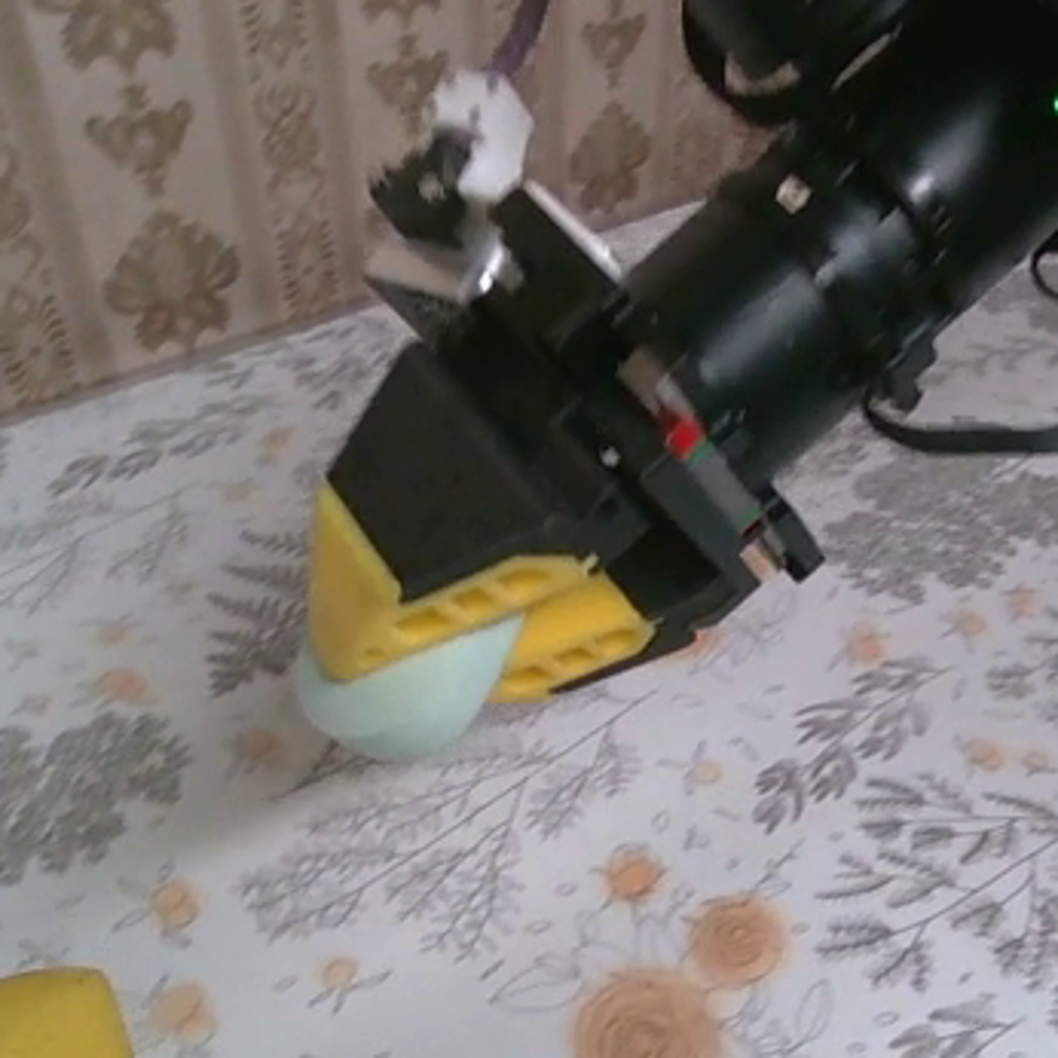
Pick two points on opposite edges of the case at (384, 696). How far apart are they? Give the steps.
True size ≈ 4.4 cm
Opposite edges: (300, 708), (497, 681)
Size in the image = √((497 - 300)² + (708 - 681)²) = 199 px
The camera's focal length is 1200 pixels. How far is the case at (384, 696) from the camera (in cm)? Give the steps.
Distance from the camera = focal length · true size / size in the image = 1200 · 4.4 / 199 = 26.5 cm
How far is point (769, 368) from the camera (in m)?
0.242
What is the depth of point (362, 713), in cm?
26.3
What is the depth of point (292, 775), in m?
0.387
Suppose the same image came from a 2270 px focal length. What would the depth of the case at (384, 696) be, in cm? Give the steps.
Distance from the camera = focal length · true size / size in the image = 2270 · 4.4 / 199 = 50.2 cm
